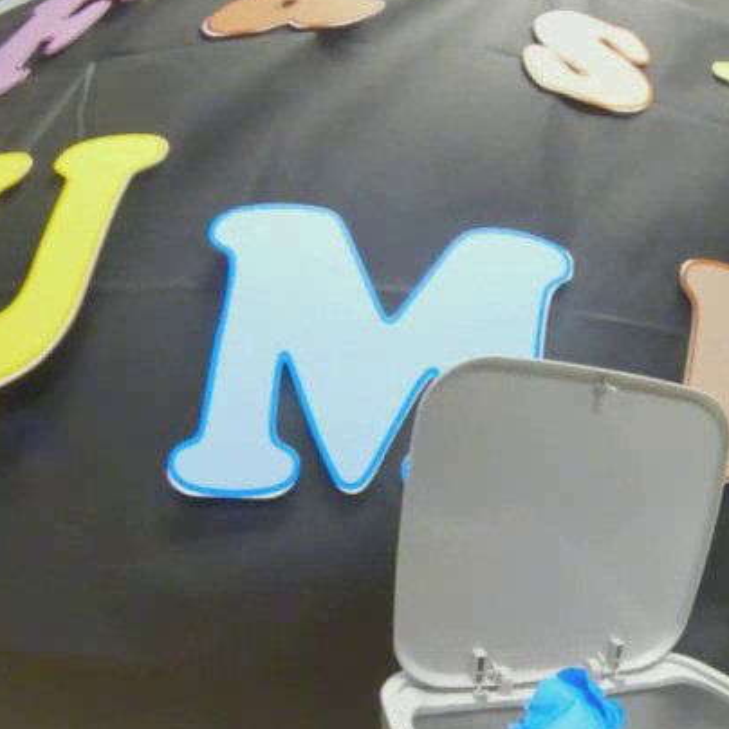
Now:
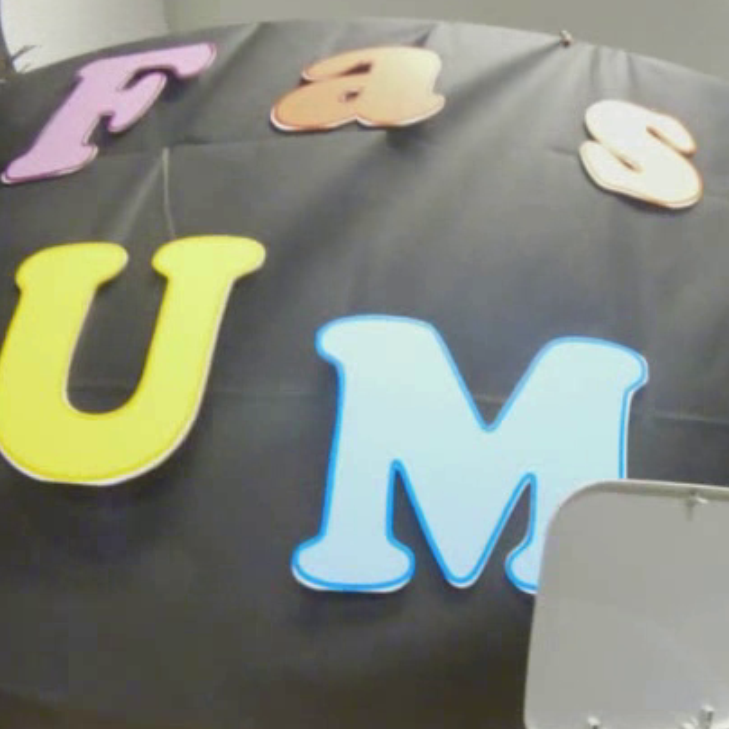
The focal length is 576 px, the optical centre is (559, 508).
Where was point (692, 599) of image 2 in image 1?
[597, 508]
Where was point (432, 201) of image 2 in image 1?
[355, 97]
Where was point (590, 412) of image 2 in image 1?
[505, 305]
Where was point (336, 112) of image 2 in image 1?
[269, 18]
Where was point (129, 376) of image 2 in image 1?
[15, 277]
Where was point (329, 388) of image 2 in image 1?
[219, 279]
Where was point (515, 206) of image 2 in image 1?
[443, 98]
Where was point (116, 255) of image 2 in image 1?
[22, 162]
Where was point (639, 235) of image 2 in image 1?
[578, 136]
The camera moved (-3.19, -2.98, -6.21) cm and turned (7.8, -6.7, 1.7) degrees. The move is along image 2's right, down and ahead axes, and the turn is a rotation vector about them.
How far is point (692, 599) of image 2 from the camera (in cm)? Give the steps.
In image 1: (597, 508)
Lens distortion: too large to triangulate
Estimated depth ≈ 42.2 cm
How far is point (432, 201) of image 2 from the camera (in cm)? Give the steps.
In image 1: (355, 97)
Lens distortion: too large to triangulate
Estimated depth ≈ 64.5 cm
